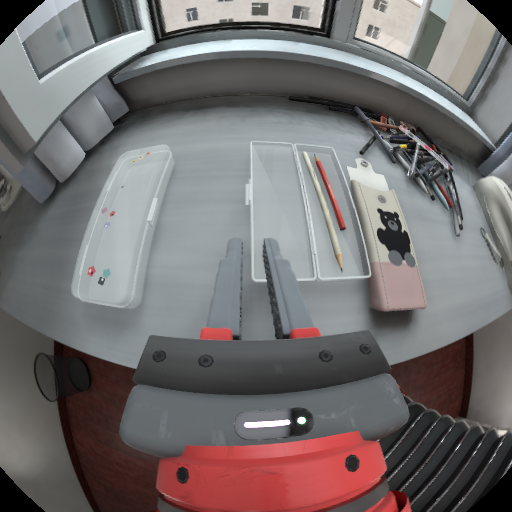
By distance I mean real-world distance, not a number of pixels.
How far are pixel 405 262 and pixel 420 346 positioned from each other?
103 mm

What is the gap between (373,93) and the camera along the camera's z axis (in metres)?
0.286

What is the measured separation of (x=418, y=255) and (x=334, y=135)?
23.3 centimetres

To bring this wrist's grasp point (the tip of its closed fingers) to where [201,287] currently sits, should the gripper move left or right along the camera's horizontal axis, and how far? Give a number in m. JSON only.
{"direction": "left", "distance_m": 0.049}

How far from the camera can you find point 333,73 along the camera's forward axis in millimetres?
264

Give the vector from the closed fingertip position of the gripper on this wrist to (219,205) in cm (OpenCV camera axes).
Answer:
(-3.9, -5.0, 5.1)

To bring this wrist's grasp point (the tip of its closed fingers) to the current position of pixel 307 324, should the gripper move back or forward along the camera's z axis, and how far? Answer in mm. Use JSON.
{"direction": "back", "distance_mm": 88}

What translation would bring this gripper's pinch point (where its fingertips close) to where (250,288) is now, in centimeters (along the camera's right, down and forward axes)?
(-0.2, 3.8, 1.7)

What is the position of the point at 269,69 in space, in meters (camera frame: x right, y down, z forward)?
(0.027, -0.370, 0.273)

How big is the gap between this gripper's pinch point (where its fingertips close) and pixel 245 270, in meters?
0.033

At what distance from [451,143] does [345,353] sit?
73.7 centimetres

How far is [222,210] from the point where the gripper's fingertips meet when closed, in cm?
7.3

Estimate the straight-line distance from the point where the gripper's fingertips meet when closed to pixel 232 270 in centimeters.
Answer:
5.5

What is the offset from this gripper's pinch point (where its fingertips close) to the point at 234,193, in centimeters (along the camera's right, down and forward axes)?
(-2.2, -6.6, 5.7)

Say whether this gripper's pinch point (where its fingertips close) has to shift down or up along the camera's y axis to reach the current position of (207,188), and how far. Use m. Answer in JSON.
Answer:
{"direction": "up", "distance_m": 0.074}

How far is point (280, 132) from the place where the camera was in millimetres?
274

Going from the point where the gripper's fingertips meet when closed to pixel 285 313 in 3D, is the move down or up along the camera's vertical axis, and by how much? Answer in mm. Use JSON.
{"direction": "down", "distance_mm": 34}

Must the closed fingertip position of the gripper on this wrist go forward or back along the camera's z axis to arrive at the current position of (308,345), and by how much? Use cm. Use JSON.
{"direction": "back", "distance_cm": 10.9}

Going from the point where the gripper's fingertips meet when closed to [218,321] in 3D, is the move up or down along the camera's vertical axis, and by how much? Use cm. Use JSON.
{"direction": "down", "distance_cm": 3.5}

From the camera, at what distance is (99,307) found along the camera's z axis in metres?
0.172
